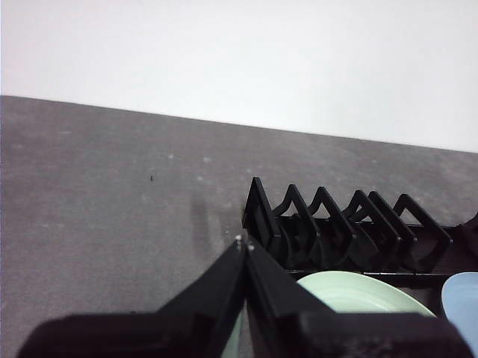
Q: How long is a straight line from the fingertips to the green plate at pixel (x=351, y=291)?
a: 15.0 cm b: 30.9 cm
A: b
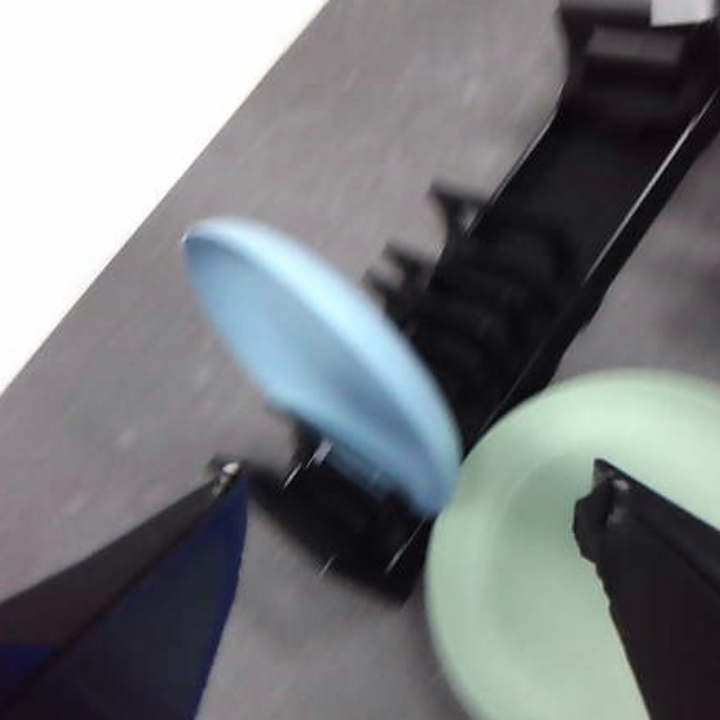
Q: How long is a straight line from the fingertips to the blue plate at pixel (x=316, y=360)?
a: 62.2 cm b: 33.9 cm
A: b
